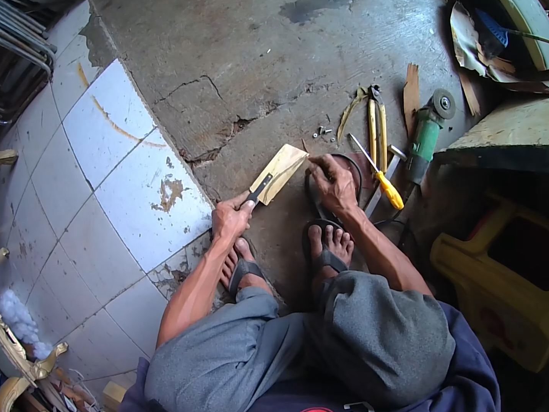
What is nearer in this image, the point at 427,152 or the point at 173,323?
the point at 173,323

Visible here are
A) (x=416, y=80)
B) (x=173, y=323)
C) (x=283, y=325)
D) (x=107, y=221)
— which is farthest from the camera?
(x=107, y=221)

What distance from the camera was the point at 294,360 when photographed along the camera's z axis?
329mm

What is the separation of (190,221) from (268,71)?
1.377 feet

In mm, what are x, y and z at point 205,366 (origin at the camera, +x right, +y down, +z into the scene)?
(-74, 174, 203)

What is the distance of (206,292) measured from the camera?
404 millimetres

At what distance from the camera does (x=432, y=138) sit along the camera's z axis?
1.531 feet

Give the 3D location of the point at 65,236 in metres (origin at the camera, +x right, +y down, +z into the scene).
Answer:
(-0.721, 0.096, 0.564)

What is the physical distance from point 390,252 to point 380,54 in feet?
1.660

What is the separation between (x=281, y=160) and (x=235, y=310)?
328 millimetres

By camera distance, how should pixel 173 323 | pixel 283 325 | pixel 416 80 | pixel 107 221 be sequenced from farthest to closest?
pixel 107 221
pixel 416 80
pixel 283 325
pixel 173 323

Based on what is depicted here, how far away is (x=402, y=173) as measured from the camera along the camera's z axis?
532 millimetres

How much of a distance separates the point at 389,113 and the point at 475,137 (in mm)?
240

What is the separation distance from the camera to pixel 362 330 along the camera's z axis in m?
0.205

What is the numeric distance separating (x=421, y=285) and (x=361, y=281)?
0.165 metres

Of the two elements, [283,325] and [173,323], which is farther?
[283,325]

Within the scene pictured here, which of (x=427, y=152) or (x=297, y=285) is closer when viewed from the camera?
(x=427, y=152)

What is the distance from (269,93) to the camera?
20.28 inches

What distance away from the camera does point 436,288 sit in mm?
561

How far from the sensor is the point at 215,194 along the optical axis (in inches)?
22.28

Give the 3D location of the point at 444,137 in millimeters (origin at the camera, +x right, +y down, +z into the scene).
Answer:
(490, -201, 523)

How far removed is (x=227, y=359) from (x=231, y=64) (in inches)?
23.56

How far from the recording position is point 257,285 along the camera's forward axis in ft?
1.778
